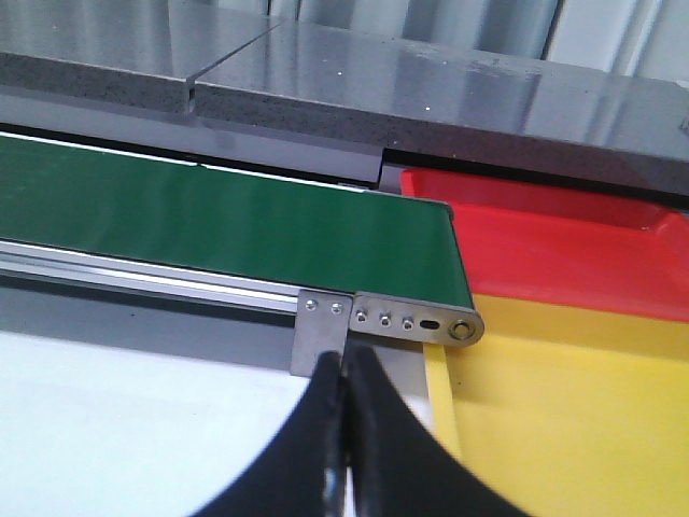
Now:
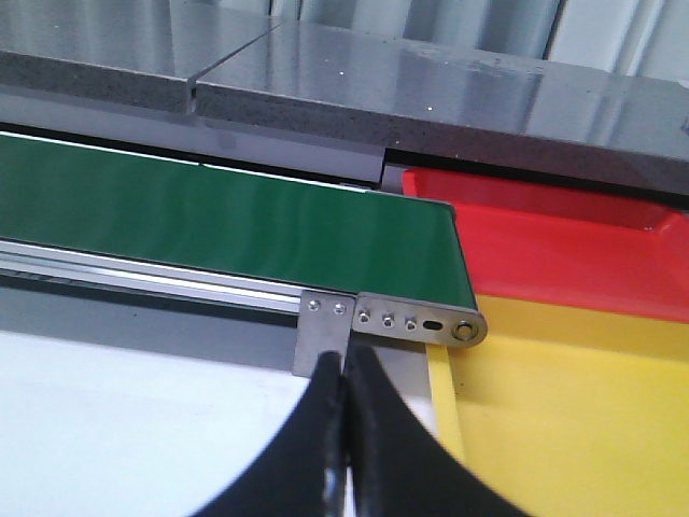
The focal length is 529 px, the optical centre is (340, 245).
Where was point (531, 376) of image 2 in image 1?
[528, 375]
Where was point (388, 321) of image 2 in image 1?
[385, 320]
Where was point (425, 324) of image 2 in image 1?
[422, 324]
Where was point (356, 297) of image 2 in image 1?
[354, 297]
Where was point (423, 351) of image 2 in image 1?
[420, 351]
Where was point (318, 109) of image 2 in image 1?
[316, 109]
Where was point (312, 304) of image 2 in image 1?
[309, 303]
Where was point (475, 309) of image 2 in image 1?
[472, 309]
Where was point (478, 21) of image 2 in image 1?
[476, 21]
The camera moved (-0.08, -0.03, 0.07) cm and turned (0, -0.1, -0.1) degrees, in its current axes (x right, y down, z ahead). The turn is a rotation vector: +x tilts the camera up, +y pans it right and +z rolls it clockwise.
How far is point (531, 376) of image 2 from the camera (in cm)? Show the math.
Match in image 1: (528, 375)
Lens distortion: small
Corrected for the turn = (528, 375) rotated by (0, 0.1, 0.1) degrees = (529, 375)
Disparity in x = 529 - 531 = -2 px, too small to triangulate
Depth by eye ≈ 37.7 cm
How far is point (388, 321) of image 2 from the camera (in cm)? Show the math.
Match in image 1: (385, 320)
Lens distortion: small
Corrected for the turn = (385, 320) rotated by (0, 0.1, 0.1) degrees = (386, 320)
Disparity in x = 386 - 388 = -2 px, too small to triangulate
Depth by eye ≈ 32.0 cm
